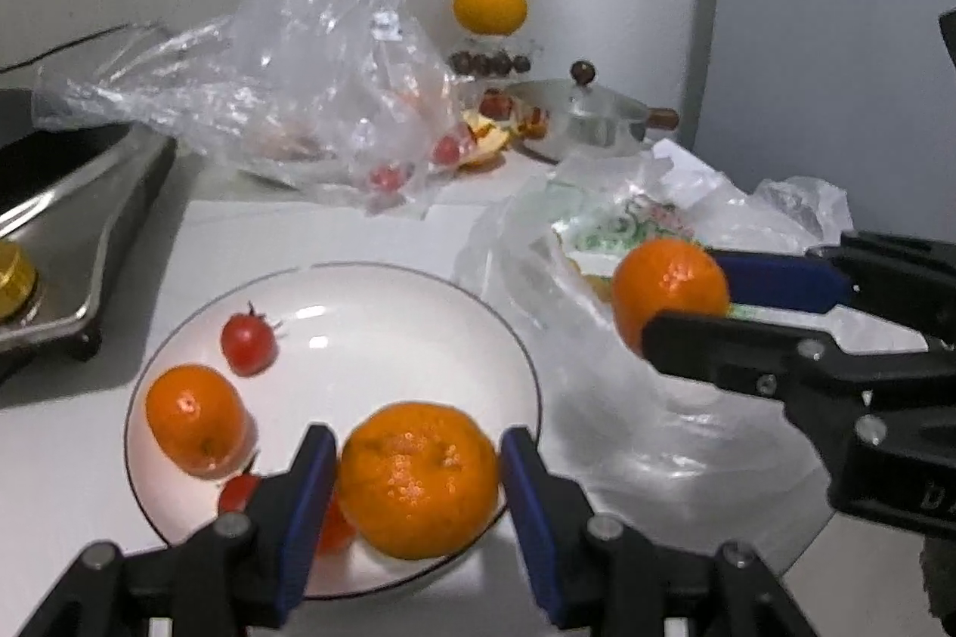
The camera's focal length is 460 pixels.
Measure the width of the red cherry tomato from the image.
0.029 m
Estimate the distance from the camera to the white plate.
0.241 m
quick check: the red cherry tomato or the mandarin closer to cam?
The mandarin
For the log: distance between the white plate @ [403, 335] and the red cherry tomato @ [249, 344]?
0.079 m
